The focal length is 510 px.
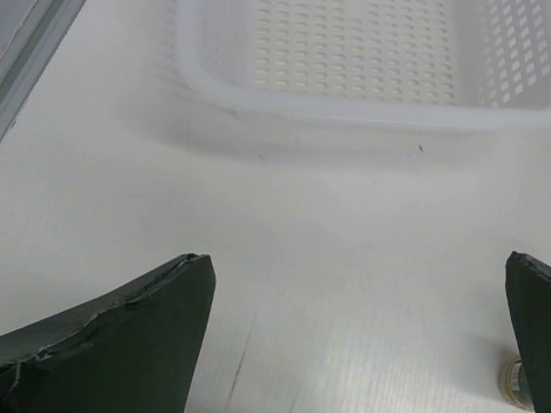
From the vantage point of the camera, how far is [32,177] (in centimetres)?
38.9

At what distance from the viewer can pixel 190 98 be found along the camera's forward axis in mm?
413

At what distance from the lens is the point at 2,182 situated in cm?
38.8

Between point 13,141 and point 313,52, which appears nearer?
point 13,141

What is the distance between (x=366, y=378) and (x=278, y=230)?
123 millimetres

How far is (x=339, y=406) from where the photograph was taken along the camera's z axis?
34.6cm

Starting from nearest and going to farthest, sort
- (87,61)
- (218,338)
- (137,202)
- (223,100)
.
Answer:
(223,100)
(218,338)
(137,202)
(87,61)

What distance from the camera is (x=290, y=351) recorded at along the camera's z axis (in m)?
0.36

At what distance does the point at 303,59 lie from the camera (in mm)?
425

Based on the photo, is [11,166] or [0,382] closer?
[0,382]

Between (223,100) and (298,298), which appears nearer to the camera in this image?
(223,100)

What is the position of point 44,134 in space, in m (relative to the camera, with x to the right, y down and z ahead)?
(-0.164, -0.052, 0.400)

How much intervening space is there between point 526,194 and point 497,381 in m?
0.15

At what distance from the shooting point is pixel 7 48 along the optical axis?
17.34 inches

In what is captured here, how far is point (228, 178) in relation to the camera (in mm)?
394

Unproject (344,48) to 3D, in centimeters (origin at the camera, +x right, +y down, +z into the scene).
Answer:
(5.9, -13.4, 43.0)

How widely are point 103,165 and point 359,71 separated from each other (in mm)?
213

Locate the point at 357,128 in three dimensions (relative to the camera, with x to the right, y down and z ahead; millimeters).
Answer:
(67, -63, 412)

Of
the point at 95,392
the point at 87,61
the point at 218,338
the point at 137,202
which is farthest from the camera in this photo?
the point at 87,61

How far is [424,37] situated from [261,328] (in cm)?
28.7

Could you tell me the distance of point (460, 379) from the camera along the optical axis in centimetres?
35.4

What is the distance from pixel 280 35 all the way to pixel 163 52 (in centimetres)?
9.5

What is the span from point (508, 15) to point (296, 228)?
240 millimetres
